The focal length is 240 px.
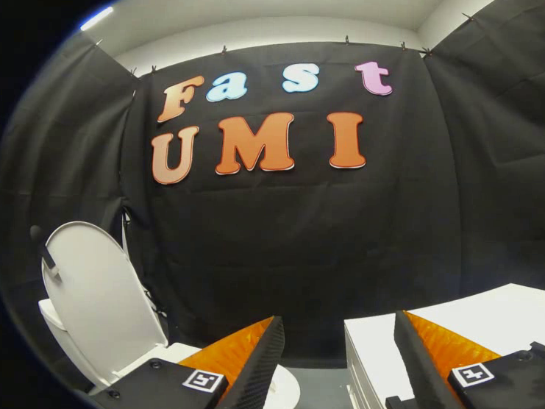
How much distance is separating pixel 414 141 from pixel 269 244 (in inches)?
36.85

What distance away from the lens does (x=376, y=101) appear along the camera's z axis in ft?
3.564

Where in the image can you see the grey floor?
(321, 397)

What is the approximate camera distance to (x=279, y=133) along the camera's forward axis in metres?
1.154

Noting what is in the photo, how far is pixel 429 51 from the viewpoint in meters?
1.044

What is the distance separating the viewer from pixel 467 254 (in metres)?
0.858

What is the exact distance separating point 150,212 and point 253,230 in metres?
0.703

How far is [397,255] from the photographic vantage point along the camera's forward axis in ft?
3.381

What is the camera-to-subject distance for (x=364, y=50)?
115.1 cm

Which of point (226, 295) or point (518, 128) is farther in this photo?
point (226, 295)

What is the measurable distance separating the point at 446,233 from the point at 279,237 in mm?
832

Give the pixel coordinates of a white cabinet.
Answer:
(493,330)

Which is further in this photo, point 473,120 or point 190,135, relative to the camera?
point 190,135

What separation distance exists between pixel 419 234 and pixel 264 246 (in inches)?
30.09

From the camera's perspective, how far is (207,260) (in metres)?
1.241

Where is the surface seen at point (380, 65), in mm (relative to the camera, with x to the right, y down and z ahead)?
(561, -978, 1113)

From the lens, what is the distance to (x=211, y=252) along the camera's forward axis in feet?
4.041

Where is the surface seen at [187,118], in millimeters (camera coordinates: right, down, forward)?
(-533, -579, 1296)

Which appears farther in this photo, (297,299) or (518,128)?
(297,299)
